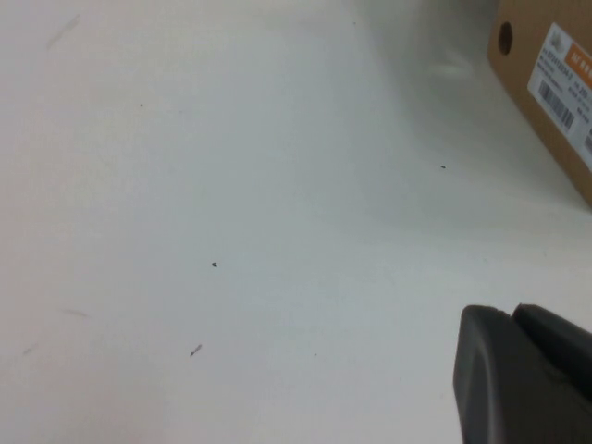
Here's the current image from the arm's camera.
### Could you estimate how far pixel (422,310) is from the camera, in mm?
273 mm.

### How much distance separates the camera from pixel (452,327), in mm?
266 mm.

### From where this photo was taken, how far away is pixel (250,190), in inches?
12.9 in.

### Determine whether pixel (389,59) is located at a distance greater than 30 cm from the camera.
Yes.

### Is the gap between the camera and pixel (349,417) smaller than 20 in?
Yes.

